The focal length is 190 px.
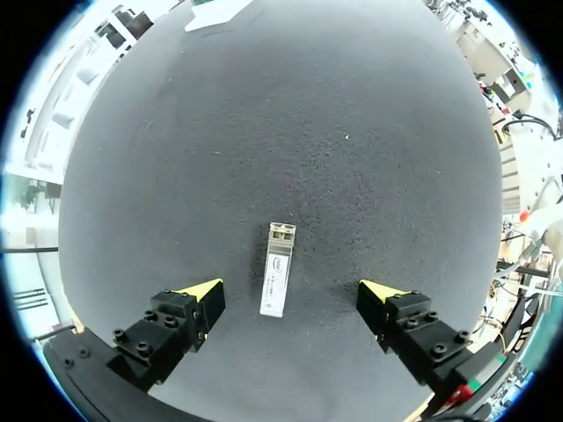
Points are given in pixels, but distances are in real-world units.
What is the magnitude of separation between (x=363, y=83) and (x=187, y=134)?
0.15 metres

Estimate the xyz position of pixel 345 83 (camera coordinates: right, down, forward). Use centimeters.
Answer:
(4.4, -10.5, 11.6)

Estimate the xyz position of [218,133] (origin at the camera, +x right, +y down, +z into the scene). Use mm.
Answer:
(-52, -60, 118)

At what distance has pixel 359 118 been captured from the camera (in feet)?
0.37

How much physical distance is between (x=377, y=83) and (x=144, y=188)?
216 mm

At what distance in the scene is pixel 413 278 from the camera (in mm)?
103

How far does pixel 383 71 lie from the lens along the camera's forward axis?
115 millimetres

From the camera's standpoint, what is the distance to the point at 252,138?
0.12 metres

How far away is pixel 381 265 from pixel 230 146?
0.13m

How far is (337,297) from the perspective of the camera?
0.11 meters

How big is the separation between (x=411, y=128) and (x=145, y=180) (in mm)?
220

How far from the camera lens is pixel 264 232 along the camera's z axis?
11.2 cm

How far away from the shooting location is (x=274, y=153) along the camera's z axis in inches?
4.52

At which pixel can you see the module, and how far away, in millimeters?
(277, 279), 102 millimeters

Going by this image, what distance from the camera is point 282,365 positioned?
0.10 m
